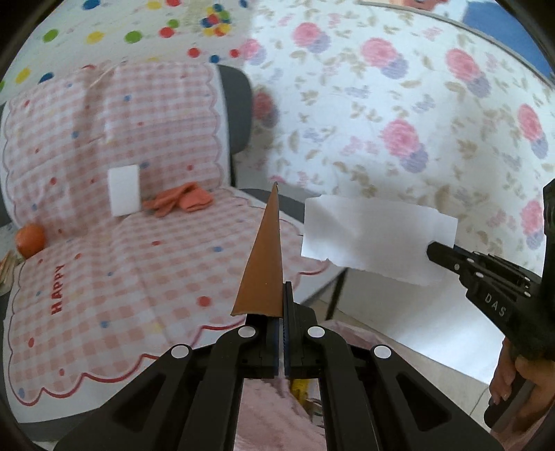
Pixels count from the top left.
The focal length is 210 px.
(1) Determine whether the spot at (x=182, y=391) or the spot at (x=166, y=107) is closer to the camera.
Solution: the spot at (x=182, y=391)
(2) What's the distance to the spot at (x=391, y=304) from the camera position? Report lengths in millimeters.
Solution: roughly 675 mm
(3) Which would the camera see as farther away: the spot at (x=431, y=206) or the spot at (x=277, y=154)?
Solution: the spot at (x=277, y=154)
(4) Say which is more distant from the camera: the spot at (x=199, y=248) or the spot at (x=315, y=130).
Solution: the spot at (x=315, y=130)
